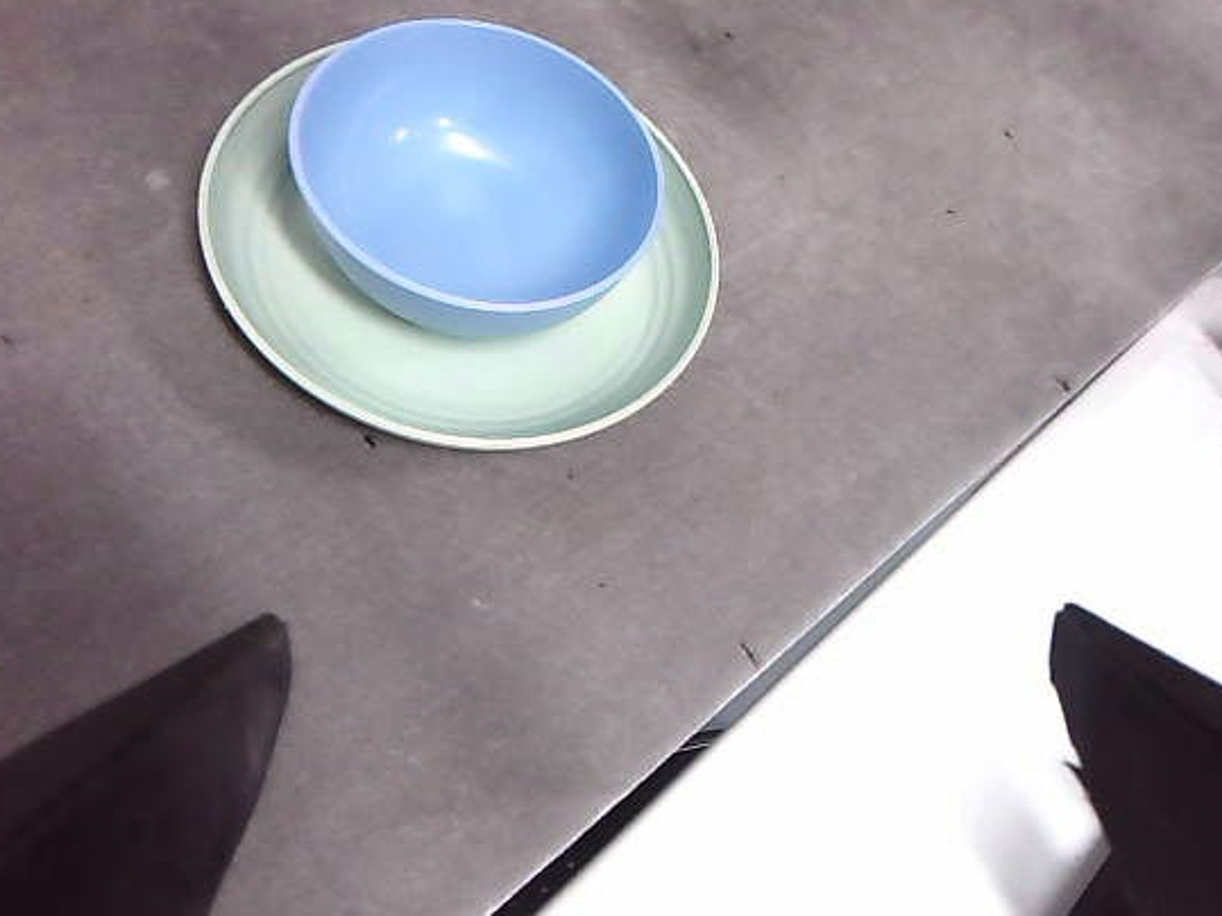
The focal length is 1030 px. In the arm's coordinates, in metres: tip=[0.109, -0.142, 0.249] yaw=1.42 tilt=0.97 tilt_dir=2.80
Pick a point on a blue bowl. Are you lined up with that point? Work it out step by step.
Blue bowl: at (479, 175)
Going straight down, the gripper lands at: (471, 904)
Error right in the image ~ -0.029 m
Error up in the image ~ 0.276 m
Image right, in the arm's axes = (cos(yaw), sin(yaw)) = (cos(1.42), sin(1.42)) = (0.150, 0.989)
Image up, in the arm's axes = (-sin(yaw), cos(yaw)) = (-0.989, 0.150)
Move = error right * image right + error up * image up = -0.029 * (0.150, 0.989) + 0.276 * (-0.989, 0.150) = (-0.277, 0.013) m
Target = tip + move = (0.109, -0.142) + (-0.277, 0.013) = (-0.168, -0.129) m
Length of the move = sqrt((-0.277)**2 + 0.013**2) = 0.277 m
Lined up (within 0.02 m)? 0.277 >= 0.02, so no
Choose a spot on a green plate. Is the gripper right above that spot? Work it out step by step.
Green plate: at (545, 388)
Going straight down, the gripper lands at: (471, 904)
Error right in the image ~ 0.007 m
Error up in the image ~ 0.179 m
Image right, in the arm's axes = (cos(yaw), sin(yaw)) = (cos(1.42), sin(1.42)) = (0.150, 0.989)
Image up, in the arm's axes = (-sin(yaw), cos(yaw)) = (-0.989, 0.150)
Move = error right * image right + error up * image up = 0.007 * (0.150, 0.989) + 0.179 * (-0.989, 0.150) = (-0.176, 0.034) m
Target = tip + move = (0.109, -0.142) + (-0.176, 0.034) = (-0.067, -0.108) m
Length of the move = sqrt((-0.176)**2 + 0.034**2) = 0.179 m
Lined up (within 0.02 m)? 0.179 >= 0.02, so no
